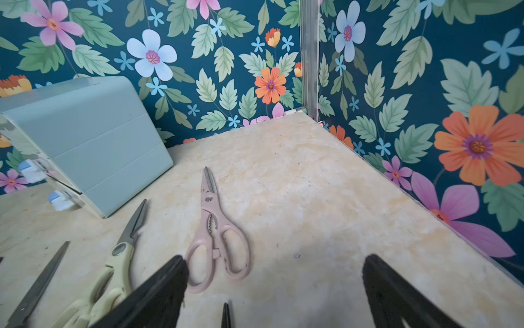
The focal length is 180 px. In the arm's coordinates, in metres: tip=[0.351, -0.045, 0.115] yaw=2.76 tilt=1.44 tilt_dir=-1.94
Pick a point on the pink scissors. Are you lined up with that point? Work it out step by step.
Pink scissors: pixel (216, 236)
Where the gripper would land if it went straight down: below the picture
Gap right in the picture ≈ -0.086 m
Gap up in the picture ≈ 0.100 m
Picture right, in the arm's axes = (cos(yaw), sin(yaw)) = (cos(2.76), sin(2.76)) = (-0.928, 0.372)
Picture up, in the arm's axes = (-sin(yaw), cos(yaw)) = (-0.372, -0.928)
Move = gap right × picture right + gap up × picture up = -0.086 × (-0.928, 0.372) + 0.100 × (-0.372, -0.928) = (0.043, -0.125) m
Target = tip + move = (0.351, -0.045) + (0.043, -0.125) = (0.394, -0.170) m
Length of the move = √(0.043² + (-0.125)²) = 0.132 m
Lined up (within 0.02 m)? 0.132 ≥ 0.02, so no
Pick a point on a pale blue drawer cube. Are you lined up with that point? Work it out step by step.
Pale blue drawer cube: pixel (93, 141)
Where the gripper would land if it went straight down: below the picture
Gap right in the picture ≈ -0.250 m
Gap up in the picture ≈ 0.177 m
Picture right, in the arm's axes = (cos(yaw), sin(yaw)) = (cos(2.76), sin(2.76)) = (-0.928, 0.372)
Picture up, in the arm's axes = (-sin(yaw), cos(yaw)) = (-0.372, -0.928)
Move = gap right × picture right + gap up × picture up = -0.250 × (-0.928, 0.372) + 0.177 × (-0.372, -0.928) = (0.166, -0.257) m
Target = tip + move = (0.351, -0.045) + (0.166, -0.257) = (0.517, -0.302) m
Length of the move = √(0.166² + (-0.257)²) = 0.306 m
Lined up (within 0.02 m)? 0.306 ≥ 0.02, so no
